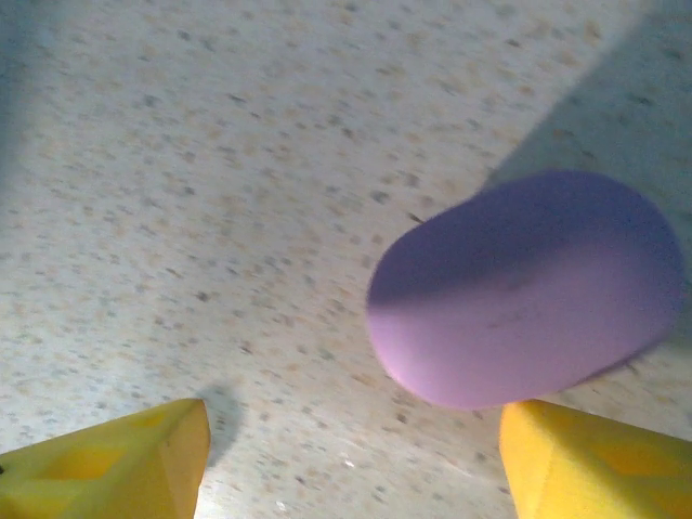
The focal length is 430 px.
Prompt: Check whether the distance from the camera to the spot at (4,148) is below 10 centimetres.
Response: No.

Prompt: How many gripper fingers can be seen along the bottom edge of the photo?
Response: Two

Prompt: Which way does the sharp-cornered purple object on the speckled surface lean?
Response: The purple object isn't sharp-cornered; it has a smooth, rounded outline.

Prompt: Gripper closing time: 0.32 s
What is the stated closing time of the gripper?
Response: 0.32 s

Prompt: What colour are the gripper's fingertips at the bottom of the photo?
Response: Yellow

